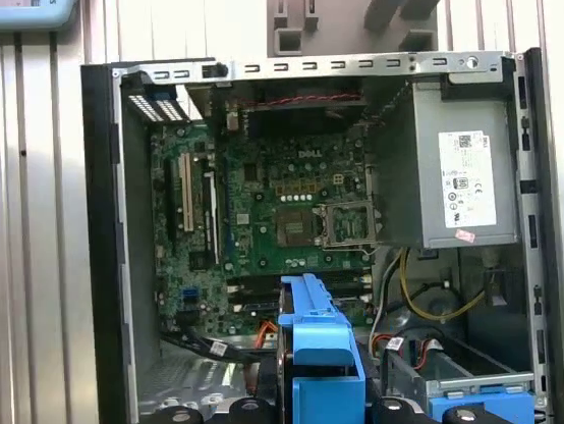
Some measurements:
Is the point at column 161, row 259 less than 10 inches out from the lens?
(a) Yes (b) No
b
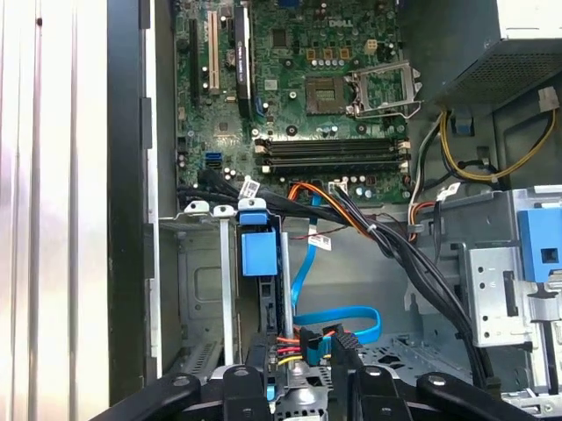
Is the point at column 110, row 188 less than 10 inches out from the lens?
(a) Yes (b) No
a
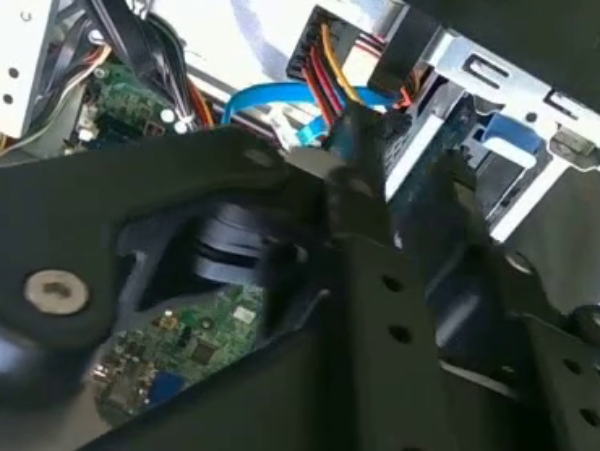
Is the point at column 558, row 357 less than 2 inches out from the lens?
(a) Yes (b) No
b
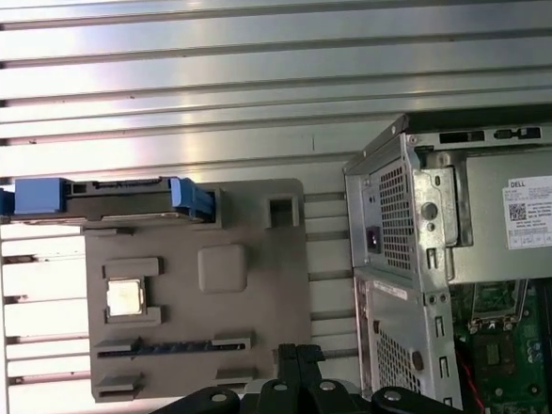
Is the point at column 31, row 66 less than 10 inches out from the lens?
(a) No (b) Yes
a
